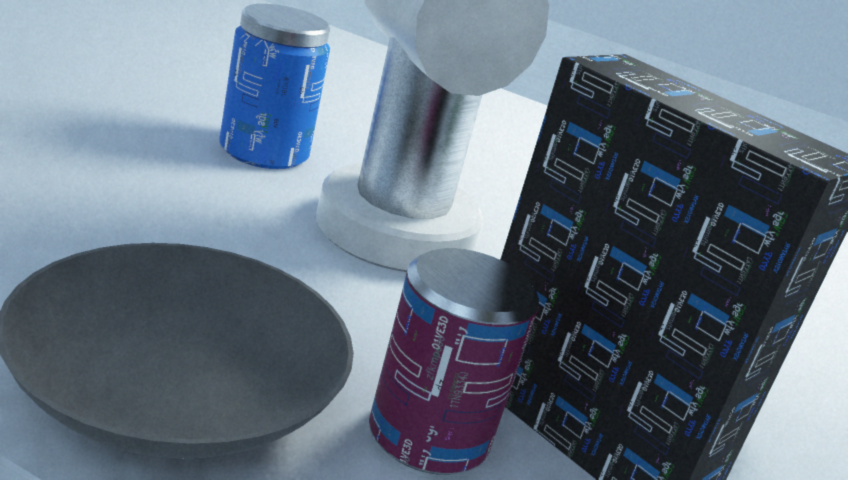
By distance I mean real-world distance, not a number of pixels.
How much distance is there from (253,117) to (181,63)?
0.265 metres

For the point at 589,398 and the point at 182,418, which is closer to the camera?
the point at 182,418

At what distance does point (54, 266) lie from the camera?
21.46 inches

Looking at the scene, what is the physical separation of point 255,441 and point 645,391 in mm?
215

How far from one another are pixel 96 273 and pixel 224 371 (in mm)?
99

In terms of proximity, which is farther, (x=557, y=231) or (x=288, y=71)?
(x=288, y=71)

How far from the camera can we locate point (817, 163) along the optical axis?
453mm

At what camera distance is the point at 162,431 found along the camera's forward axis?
1.645 feet

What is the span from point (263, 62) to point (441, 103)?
184 millimetres

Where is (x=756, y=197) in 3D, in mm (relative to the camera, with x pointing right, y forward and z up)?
(162, 457, 21)

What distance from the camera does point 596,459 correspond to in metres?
0.554

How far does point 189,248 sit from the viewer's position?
0.599 m

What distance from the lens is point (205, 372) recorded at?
55.5cm

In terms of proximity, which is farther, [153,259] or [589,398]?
[153,259]

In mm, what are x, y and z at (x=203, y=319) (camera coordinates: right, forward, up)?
(-139, 591, -50)

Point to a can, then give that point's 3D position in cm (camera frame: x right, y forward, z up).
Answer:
[451, 359], at (1.4, 48.9, -6.2)

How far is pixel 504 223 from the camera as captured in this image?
33.63 inches

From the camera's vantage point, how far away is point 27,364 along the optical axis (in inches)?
19.44
